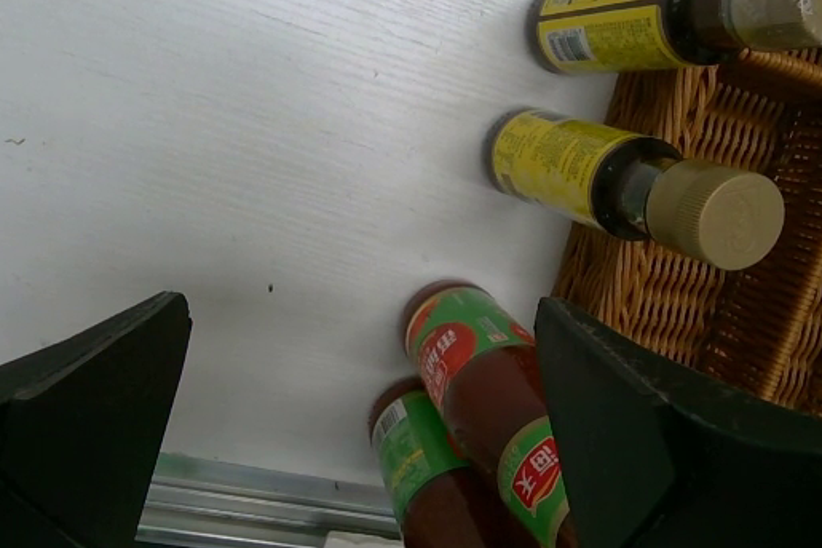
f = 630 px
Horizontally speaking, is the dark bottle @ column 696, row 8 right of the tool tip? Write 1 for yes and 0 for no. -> 1
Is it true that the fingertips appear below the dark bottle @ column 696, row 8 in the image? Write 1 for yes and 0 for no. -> 1
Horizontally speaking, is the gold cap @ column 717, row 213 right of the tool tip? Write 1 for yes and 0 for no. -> 1
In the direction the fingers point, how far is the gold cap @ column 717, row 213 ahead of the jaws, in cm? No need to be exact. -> 3 cm
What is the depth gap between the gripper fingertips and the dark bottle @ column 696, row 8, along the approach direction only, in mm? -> 97 mm
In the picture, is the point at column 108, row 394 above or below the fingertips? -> below
